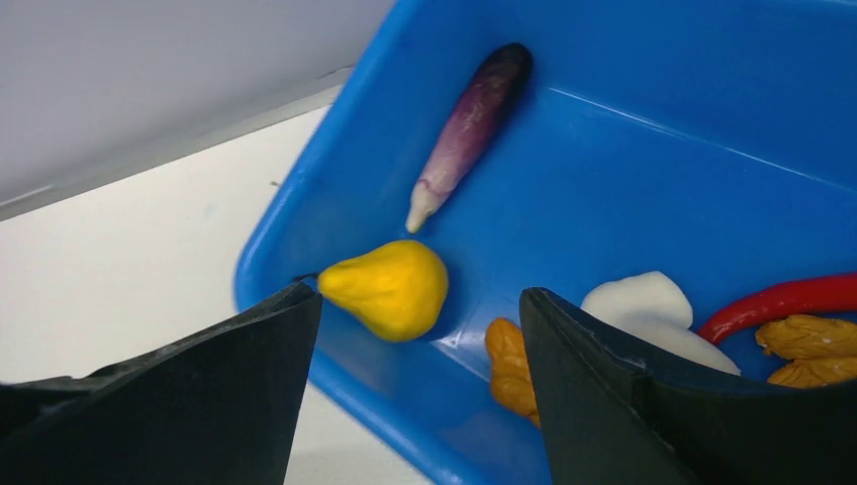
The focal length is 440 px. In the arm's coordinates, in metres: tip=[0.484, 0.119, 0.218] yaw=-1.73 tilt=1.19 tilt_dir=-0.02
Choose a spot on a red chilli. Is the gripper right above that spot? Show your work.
Red chilli: at (817, 295)
Spot straight below the gripper: (503, 335)
Gap right in the picture ≈ 0.187 m
Gap up in the picture ≈ 0.019 m
Picture right, in the arm's axes = (cos(yaw), sin(yaw)) = (cos(-1.73), sin(-1.73)) = (-0.159, -0.987)
Picture up, in the arm's axes = (-sin(yaw), cos(yaw)) = (0.987, -0.159)
Move = gap right × picture right + gap up × picture up = 0.187 × (-0.159, -0.987) + 0.019 × (0.987, -0.159) = (-0.011, -0.188) m
Goal = tip + move = (0.484, 0.119) + (-0.011, -0.188) = (0.473, -0.069) m
Distance to move = √((-0.011)² + (-0.188)²) = 0.188 m
Lined up (within 0.02 m)? 0.188 ≥ 0.02, so no
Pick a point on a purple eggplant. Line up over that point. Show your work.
Purple eggplant: at (498, 83)
Spot straight below the gripper: (503, 335)
Gap right in the picture ≈ 0.009 m
Gap up in the picture ≈ 0.189 m
Picture right, in the arm's axes = (cos(yaw), sin(yaw)) = (cos(-1.73), sin(-1.73)) = (-0.159, -0.987)
Picture up, in the arm's axes = (-sin(yaw), cos(yaw)) = (0.987, -0.159)
Move = gap right × picture right + gap up × picture up = 0.009 × (-0.159, -0.987) + 0.189 × (0.987, -0.159) = (0.185, -0.039) m
Goal = tip + move = (0.484, 0.119) + (0.185, -0.039) = (0.669, 0.080) m
Distance to move = √(0.185² + (-0.039)²) = 0.189 m
Already lined up (within 0.02 m)? 0.189 ≥ 0.02, so no
